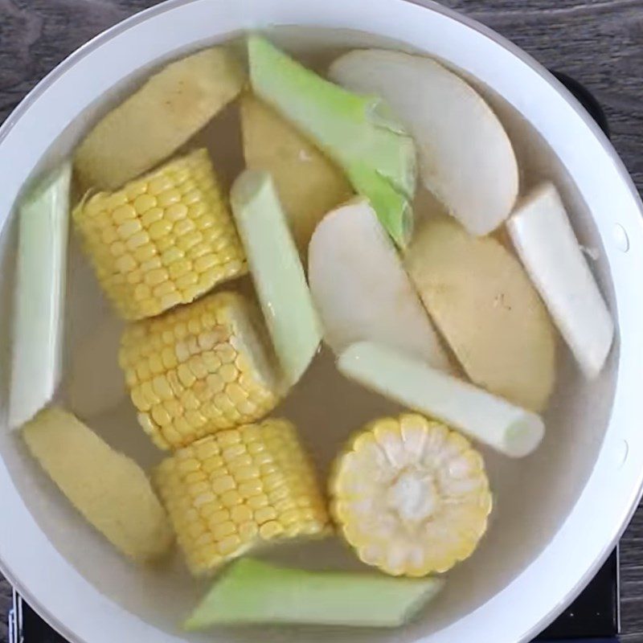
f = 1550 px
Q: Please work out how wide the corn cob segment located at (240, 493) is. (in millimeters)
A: Probably around 45 mm.
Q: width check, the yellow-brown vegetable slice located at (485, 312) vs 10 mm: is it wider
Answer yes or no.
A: Yes
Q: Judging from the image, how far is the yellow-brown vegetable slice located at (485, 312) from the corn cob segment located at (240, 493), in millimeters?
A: Somewhere around 94 mm.
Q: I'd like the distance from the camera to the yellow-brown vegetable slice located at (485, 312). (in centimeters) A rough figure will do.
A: Depth: 48 cm.
